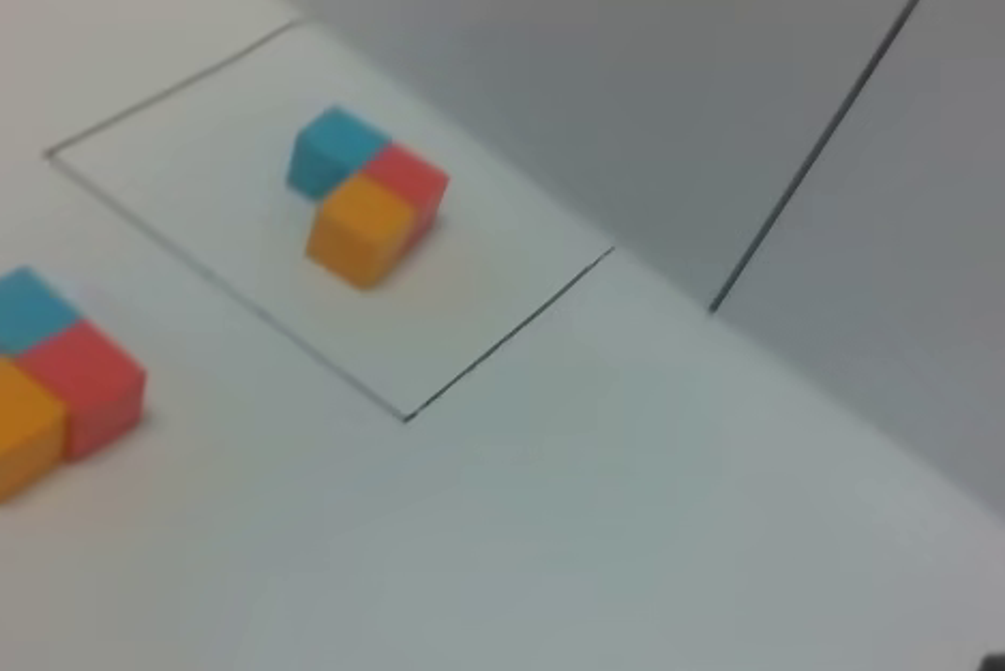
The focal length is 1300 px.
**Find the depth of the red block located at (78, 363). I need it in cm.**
57.2 centimeters

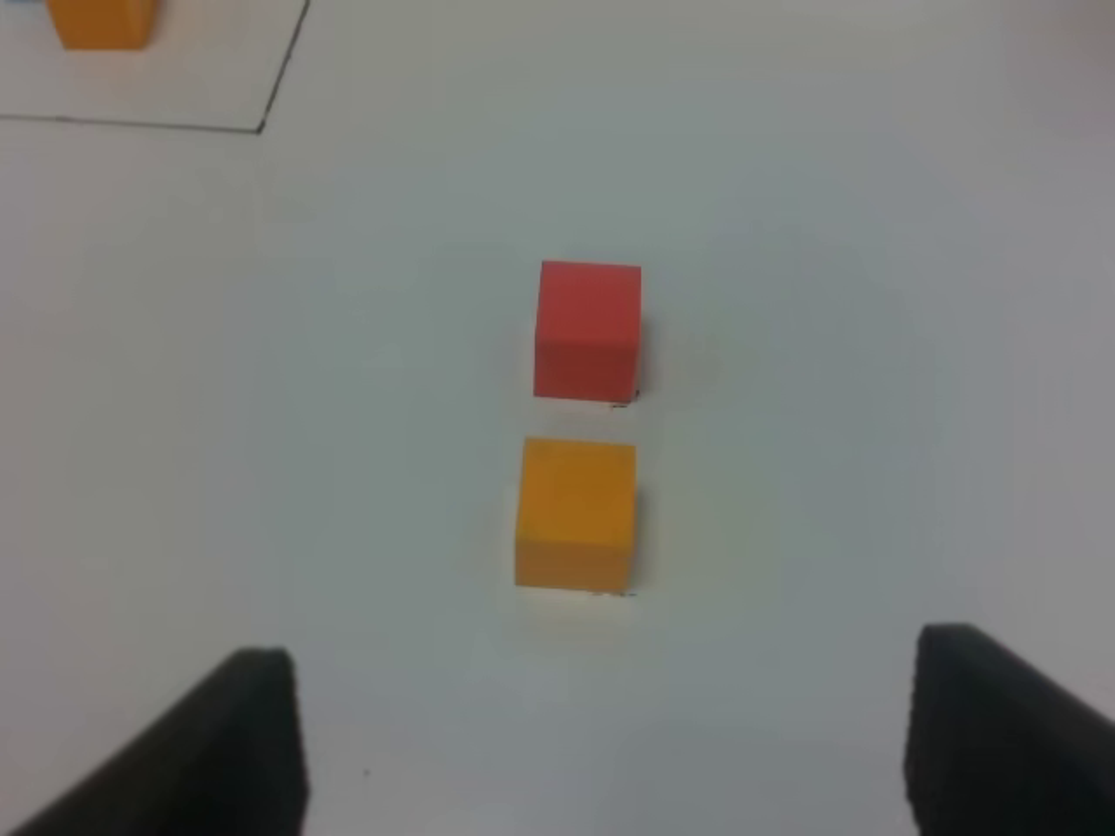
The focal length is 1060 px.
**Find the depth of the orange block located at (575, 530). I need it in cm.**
36.3 centimeters

